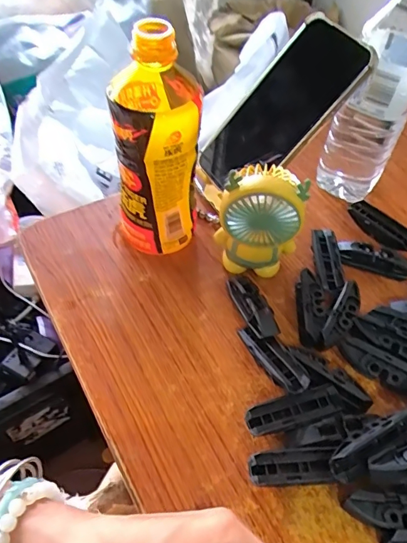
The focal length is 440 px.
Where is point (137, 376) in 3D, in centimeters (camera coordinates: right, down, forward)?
(-5.1, 8.1, 34.4)

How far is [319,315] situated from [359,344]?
0.039 meters

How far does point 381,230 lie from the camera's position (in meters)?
0.441

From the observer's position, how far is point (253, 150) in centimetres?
41.6

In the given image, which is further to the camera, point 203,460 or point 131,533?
point 203,460

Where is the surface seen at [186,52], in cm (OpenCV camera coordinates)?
(-5.2, -66.2, 134.7)

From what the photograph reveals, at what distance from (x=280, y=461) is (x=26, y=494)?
0.161 meters

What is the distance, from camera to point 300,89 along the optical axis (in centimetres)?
38.4

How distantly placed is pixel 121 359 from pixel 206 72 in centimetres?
151.2

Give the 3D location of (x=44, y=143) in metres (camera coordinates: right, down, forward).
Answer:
(-0.246, -0.199, 0.687)

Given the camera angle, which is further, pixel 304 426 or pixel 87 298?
pixel 87 298

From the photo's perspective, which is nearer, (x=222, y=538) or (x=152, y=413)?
(x=222, y=538)

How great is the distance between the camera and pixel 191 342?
366 mm

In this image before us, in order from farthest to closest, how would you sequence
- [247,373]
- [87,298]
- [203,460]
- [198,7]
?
[198,7]
[87,298]
[247,373]
[203,460]

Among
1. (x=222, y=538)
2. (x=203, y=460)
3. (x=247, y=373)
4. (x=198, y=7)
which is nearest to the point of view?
(x=222, y=538)

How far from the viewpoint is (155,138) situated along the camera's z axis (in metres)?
0.320

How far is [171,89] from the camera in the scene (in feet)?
1.179

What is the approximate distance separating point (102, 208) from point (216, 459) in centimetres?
27.2

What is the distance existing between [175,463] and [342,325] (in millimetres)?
170

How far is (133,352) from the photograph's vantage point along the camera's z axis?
356 mm

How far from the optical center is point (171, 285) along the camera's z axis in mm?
403

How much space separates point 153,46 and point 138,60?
15mm

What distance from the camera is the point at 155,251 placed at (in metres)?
0.417
